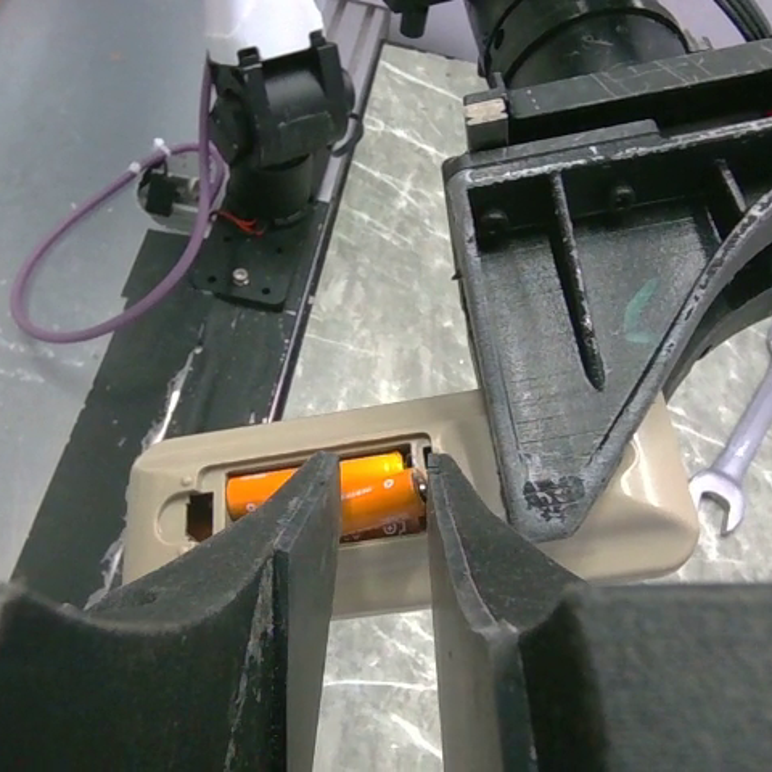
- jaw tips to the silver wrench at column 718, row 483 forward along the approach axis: 18.6 centimetres
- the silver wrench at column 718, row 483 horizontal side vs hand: right
